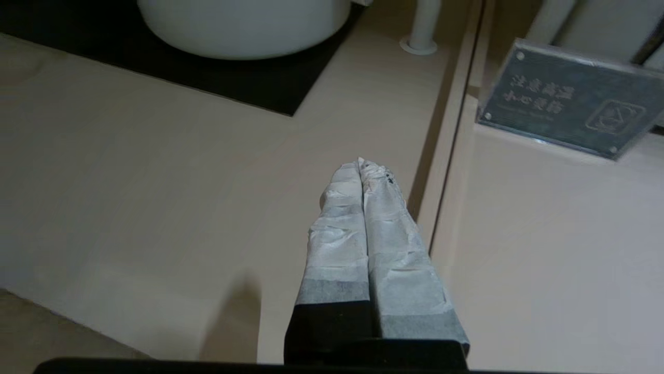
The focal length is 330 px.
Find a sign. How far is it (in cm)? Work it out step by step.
Pixel: (567, 102)
Edge pixels: (563, 146), (586, 57)
Apparent span = sqrt((586 - 563)^2 + (146 - 57)^2) = 92 px
Real span ≈ 9.7 cm
Distance = focal length * real span / apparent span = 330 * 9.7 / 92 = 34.8 cm
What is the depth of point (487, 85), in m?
0.42
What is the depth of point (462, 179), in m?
0.34
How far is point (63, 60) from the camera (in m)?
0.44
